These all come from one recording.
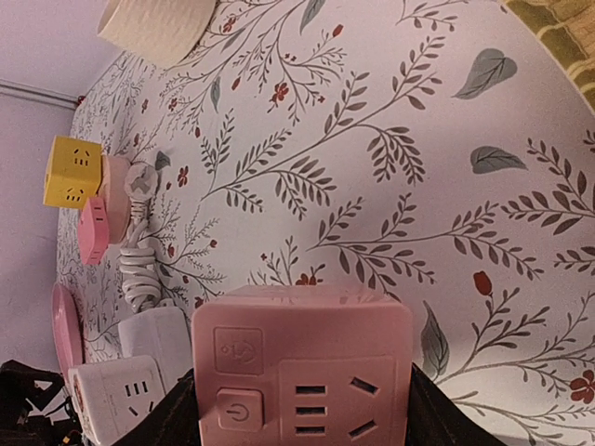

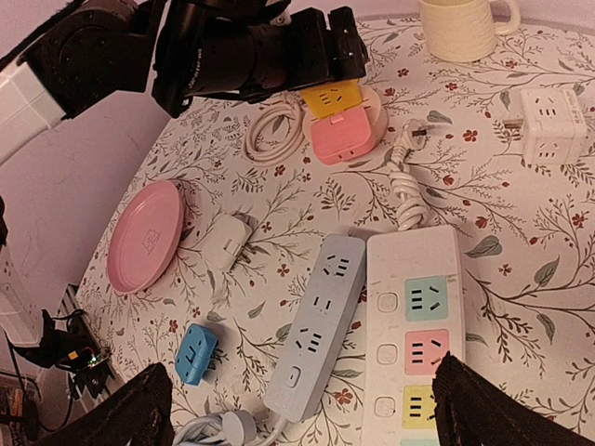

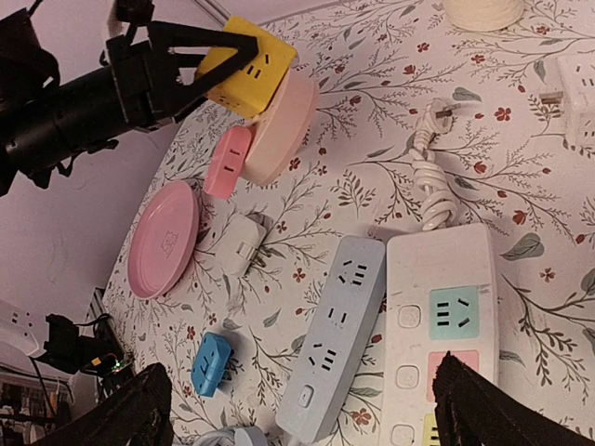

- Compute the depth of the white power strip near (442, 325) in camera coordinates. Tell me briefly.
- Roughly 18.5 centimeters from the viewpoint.
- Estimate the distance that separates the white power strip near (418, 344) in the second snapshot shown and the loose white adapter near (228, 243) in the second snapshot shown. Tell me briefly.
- 24.1 centimeters or so.
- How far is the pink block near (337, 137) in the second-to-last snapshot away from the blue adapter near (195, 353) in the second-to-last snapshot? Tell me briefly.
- That's roughly 27.5 centimeters.
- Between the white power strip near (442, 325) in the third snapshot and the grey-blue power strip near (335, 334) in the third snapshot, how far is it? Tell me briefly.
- About 8.3 centimeters apart.
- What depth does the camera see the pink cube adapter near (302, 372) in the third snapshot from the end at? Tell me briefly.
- 7.6 centimeters, roughly.
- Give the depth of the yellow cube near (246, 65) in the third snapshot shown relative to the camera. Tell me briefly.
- 21.2 centimeters.
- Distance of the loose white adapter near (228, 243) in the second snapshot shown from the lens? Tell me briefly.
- I'd estimate 36.9 centimeters.
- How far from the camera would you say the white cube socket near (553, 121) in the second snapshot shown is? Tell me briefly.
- 19.8 centimeters.
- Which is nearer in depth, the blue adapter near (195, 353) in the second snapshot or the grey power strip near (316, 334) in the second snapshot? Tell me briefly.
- The grey power strip sits closer.
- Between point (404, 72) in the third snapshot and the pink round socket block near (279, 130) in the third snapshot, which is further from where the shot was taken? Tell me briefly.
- Point (404, 72) in the third snapshot is further.
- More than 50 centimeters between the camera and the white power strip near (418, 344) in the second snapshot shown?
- Nope
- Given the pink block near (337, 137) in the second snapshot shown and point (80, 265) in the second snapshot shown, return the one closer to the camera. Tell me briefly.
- The pink block near (337, 137) in the second snapshot shown is closer.
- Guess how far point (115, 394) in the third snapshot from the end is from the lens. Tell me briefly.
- Around 15.6 centimeters.
